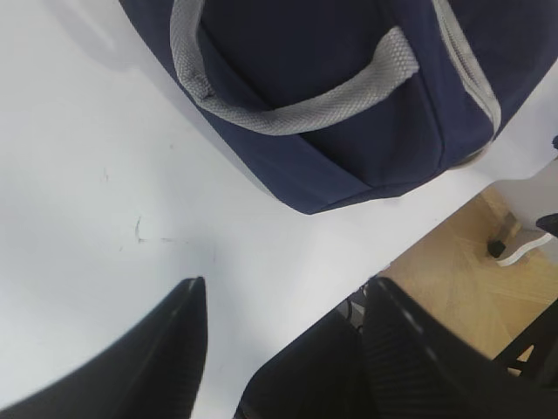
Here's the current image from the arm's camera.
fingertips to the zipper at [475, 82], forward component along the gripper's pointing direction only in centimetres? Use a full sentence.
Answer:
In the gripper's forward direction, the gap from the tips to the zipper at [475, 82] measures 9.6 centimetres.
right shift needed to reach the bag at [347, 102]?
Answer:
yes
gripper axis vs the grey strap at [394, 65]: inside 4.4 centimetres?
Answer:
no
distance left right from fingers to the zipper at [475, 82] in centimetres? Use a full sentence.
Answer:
Taken left-right from the claw, the zipper at [475, 82] is located 8.4 centimetres right.
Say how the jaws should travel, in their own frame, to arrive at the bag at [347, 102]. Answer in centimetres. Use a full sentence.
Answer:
In the gripper's own frame, the offset from the fingertips to the bag at [347, 102] is 2.8 centimetres right, 4.2 centimetres up and 9.6 centimetres forward.
